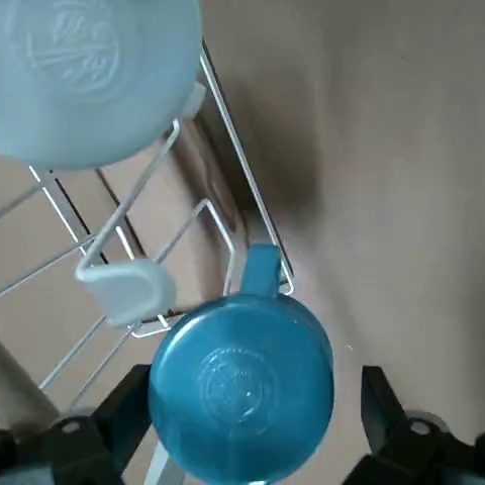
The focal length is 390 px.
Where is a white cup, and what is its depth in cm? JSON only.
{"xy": [77, 74], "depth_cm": 8.8}
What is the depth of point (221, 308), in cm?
12.5
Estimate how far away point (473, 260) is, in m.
0.28
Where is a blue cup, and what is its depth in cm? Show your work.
Location: (241, 393)
Opposite edges: (187, 316), (319, 445)
Size in pixels = √((319 − 187)² + (445 − 316)²) = 185 px
Real size ≈ 6.0 cm
Distance from the camera = focal length × real size ÷ size in pixels = 390 × 6.0 ÷ 185 = 12.6 cm
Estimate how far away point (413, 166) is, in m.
0.25
